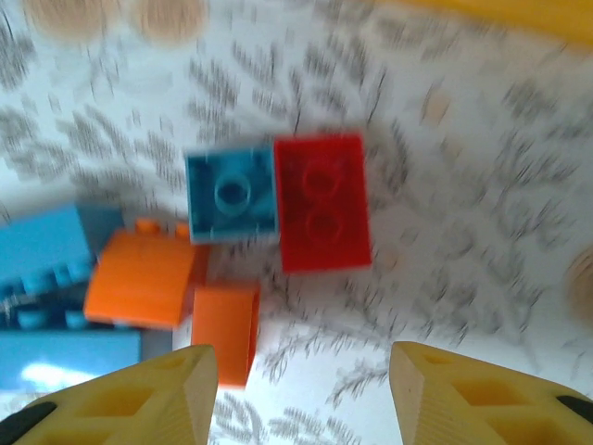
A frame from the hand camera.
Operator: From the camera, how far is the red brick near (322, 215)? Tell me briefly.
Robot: Approximately 12.9 centimetres.
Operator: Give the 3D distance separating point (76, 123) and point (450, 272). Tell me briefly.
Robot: ~16.9 centimetres
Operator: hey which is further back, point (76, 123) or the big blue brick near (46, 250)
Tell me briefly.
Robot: Point (76, 123) is further.
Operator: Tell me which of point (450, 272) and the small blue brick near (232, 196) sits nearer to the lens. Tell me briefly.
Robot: The small blue brick near (232, 196), by the look of it.
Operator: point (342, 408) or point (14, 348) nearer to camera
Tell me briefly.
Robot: That's point (14, 348).
